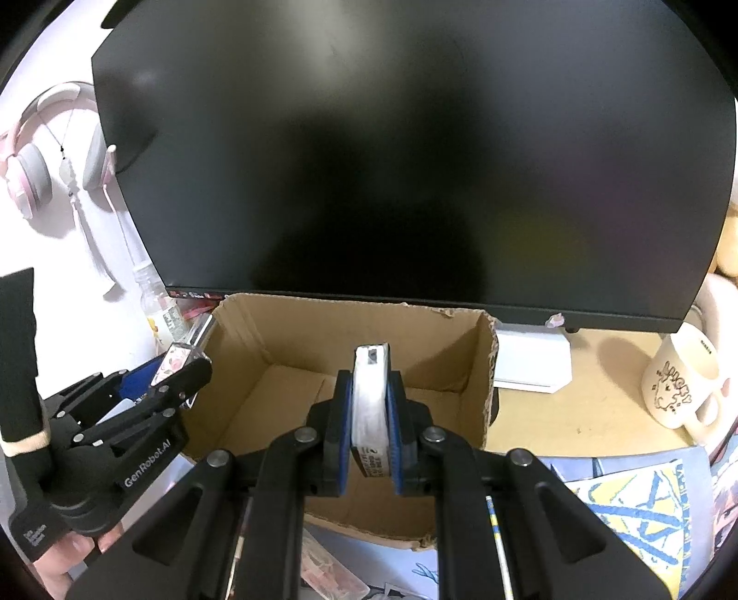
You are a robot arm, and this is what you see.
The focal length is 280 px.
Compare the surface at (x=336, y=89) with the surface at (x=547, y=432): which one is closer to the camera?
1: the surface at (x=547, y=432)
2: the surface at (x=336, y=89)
2: the surface at (x=336, y=89)

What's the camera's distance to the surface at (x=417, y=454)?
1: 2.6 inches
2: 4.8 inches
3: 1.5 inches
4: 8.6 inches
1: 2.6 inches

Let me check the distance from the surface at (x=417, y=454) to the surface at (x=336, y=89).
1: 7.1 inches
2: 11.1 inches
1: 7.1 inches

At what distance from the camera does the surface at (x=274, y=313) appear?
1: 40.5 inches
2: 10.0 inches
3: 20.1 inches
2: 10.0 inches

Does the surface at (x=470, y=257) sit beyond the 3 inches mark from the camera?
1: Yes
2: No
1: Yes

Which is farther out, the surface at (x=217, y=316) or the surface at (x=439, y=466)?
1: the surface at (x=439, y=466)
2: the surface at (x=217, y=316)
2: the surface at (x=217, y=316)

